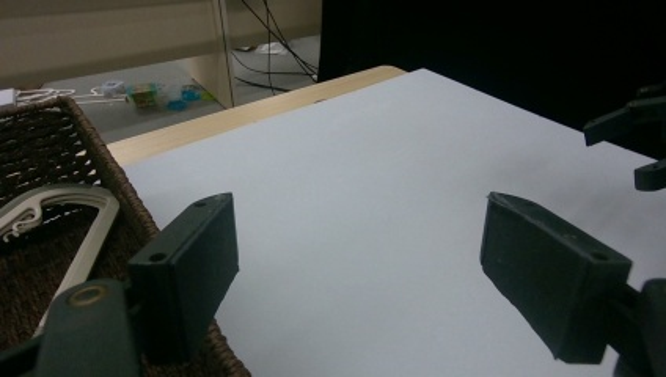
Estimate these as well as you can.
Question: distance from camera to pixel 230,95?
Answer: In this image, the depth of pixel 230,95 is roughly 1.732 metres.

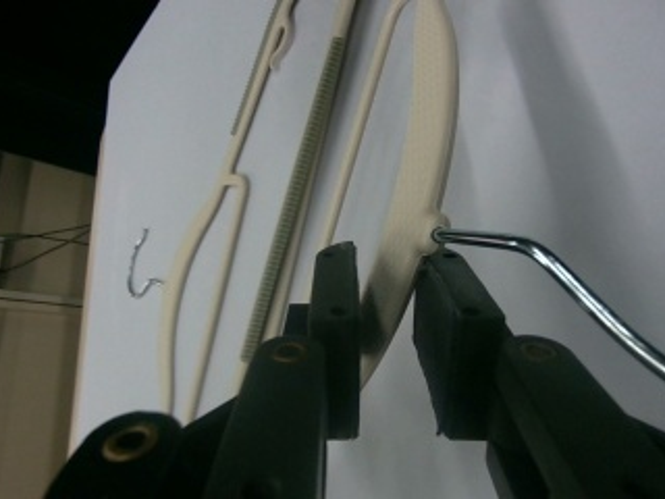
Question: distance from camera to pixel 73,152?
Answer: In this image, the depth of pixel 73,152 is roughly 1.254 metres.

